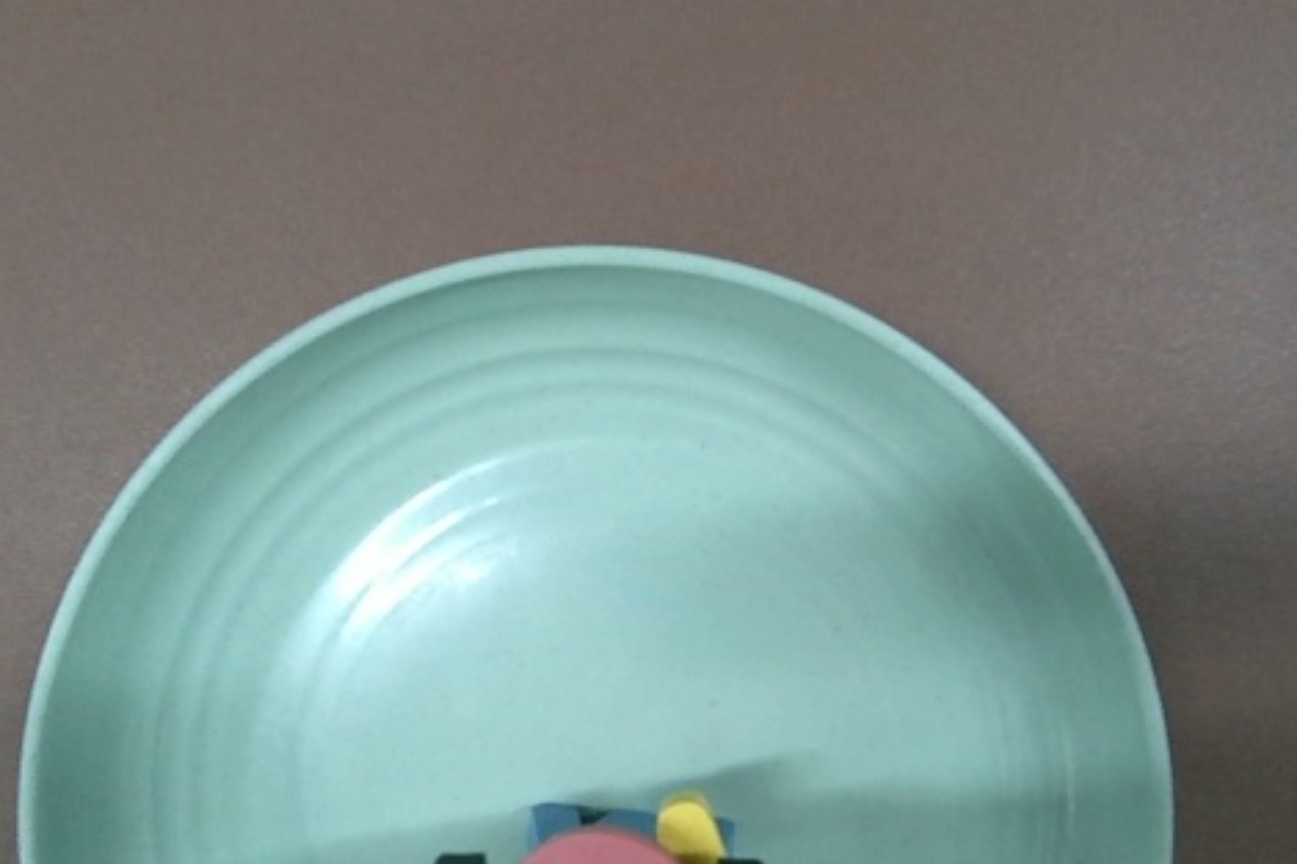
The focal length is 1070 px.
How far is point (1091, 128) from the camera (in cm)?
20.9
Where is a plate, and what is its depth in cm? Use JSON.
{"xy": [616, 528], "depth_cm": 20.7}
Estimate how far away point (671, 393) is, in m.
0.203
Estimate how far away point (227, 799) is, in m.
0.205
